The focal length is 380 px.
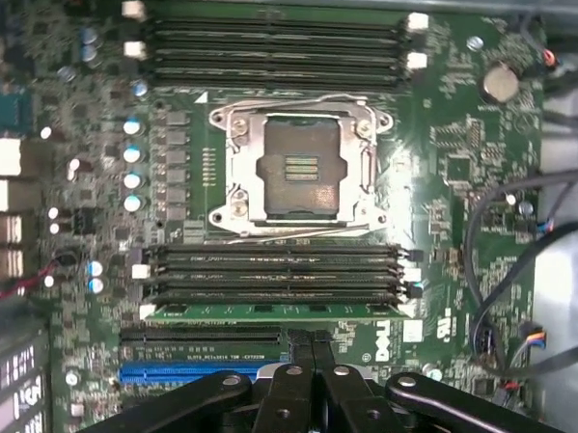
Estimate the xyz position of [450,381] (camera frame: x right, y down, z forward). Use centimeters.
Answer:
(10.0, 10.2, 22.9)

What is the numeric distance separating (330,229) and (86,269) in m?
0.14

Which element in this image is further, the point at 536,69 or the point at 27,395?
the point at 536,69

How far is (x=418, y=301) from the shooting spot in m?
0.23

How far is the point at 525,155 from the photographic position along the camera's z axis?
227 mm

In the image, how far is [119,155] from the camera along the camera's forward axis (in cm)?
21.5

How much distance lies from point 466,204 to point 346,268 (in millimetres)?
82

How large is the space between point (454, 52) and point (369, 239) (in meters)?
0.12

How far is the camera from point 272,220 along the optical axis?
213 mm

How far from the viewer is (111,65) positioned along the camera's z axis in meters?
0.21

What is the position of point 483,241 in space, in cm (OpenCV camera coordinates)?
(11.8, 1.5, 22.6)

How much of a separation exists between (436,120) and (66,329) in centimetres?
24.8

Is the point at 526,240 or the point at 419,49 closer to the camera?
the point at 419,49

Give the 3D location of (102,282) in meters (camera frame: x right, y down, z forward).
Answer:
(-0.104, 0.037, 0.211)

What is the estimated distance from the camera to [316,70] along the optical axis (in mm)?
216

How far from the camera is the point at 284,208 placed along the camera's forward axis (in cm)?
21.7

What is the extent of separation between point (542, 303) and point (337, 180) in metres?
0.17

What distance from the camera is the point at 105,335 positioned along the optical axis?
219 mm

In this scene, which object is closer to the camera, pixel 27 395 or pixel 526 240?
pixel 27 395

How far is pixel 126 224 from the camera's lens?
217mm

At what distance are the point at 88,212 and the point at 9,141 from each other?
0.05 m
